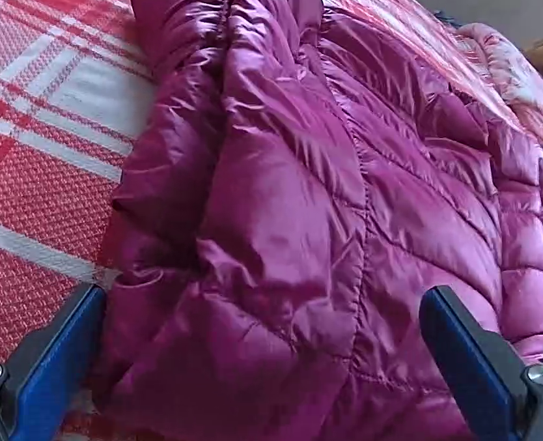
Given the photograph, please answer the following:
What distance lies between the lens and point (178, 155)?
0.121 metres

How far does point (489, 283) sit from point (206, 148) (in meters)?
0.144

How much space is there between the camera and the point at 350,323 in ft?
0.357

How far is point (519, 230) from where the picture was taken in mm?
248

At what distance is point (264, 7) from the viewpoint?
0.540 ft

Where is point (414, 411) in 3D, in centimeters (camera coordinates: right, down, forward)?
(4.5, 6.2, 11.3)

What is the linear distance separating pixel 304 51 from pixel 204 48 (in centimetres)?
6.6

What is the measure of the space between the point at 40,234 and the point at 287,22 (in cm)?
14.5

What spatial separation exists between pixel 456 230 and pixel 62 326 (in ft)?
0.516

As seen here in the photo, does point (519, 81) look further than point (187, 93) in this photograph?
Yes

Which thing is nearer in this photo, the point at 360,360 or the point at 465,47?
the point at 360,360

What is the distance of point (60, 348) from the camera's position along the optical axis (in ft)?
0.263

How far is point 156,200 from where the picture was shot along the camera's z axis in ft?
0.380

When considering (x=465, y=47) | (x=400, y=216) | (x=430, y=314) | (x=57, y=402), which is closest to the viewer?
(x=57, y=402)

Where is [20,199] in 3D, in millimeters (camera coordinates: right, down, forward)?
(-80, -5, 111)

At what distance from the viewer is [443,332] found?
0.096 metres

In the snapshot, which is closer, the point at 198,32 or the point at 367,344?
the point at 367,344

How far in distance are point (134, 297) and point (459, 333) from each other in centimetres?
8.2

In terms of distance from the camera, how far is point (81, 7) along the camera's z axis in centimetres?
17.6

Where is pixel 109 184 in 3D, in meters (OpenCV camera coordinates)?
(-0.058, -0.012, 0.136)

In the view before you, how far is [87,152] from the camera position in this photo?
0.446 ft

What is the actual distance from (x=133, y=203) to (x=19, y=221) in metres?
0.038

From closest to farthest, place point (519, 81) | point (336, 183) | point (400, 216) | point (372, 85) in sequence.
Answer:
point (336, 183) < point (400, 216) < point (372, 85) < point (519, 81)
